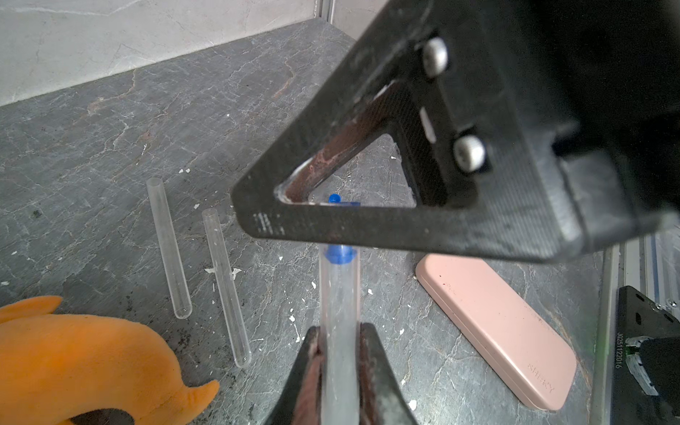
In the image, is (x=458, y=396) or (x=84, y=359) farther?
(x=458, y=396)

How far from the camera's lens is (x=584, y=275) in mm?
336

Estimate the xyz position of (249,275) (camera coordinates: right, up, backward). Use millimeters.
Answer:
(-93, -60, -255)

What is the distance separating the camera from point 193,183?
0.965ft

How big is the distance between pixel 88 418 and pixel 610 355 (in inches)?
19.81

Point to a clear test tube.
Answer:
(339,298)

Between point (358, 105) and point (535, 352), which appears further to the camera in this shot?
point (535, 352)

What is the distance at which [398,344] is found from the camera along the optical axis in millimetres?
248

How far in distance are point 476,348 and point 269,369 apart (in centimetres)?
20.7

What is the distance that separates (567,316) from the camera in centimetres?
30.0

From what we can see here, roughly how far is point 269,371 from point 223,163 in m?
0.23

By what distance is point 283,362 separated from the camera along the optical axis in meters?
0.22

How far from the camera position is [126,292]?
0.23 meters

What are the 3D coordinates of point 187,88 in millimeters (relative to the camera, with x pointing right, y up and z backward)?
(-234, 179, -371)

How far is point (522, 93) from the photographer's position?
47 millimetres

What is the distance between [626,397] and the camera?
9.95 inches

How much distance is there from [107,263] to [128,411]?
0.419 feet

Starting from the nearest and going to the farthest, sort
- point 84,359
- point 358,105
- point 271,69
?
point 358,105, point 84,359, point 271,69
